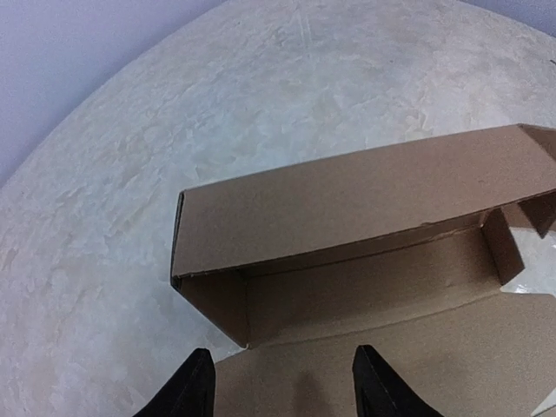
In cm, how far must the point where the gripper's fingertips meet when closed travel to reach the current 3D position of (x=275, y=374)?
9.3

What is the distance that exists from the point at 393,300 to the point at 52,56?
22.51 inches

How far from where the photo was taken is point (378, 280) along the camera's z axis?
0.19 m

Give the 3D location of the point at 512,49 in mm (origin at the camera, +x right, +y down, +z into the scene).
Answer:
(328, -223, 301)

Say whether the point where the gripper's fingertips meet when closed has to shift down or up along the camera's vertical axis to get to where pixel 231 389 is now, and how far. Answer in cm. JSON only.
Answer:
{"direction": "down", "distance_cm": 6.4}

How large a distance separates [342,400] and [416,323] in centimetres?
6.5

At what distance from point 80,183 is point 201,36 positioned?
12.44 inches

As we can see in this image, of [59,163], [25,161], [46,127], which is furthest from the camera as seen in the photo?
[46,127]

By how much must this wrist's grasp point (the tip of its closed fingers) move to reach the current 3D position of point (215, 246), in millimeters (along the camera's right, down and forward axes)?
(-26, -36, 21)

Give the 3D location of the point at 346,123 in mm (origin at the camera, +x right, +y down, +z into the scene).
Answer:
(62, -79, 272)

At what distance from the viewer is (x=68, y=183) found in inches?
12.60

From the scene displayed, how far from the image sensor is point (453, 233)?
0.637 feet

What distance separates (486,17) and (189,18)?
1.838 ft

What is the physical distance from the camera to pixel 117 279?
232 mm

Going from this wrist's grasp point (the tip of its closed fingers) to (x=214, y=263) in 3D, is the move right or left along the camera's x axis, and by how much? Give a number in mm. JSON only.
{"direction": "left", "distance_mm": 25}

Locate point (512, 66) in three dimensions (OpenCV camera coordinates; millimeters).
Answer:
(297, -182, 282)

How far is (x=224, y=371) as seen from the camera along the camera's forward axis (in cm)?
17.8

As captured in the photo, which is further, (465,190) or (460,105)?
(460,105)

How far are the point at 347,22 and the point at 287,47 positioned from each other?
0.358 ft

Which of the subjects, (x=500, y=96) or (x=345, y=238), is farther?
(x=500, y=96)

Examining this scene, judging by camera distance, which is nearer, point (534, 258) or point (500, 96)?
point (534, 258)

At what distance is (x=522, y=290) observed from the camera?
6.31 inches

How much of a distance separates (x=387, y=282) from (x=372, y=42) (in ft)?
1.03

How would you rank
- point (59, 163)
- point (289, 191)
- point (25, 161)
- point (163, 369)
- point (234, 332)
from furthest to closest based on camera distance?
point (25, 161), point (59, 163), point (163, 369), point (234, 332), point (289, 191)

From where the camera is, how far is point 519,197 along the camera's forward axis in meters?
0.09

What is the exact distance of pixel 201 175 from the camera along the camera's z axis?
0.27 m

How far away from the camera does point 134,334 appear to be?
20.3 centimetres
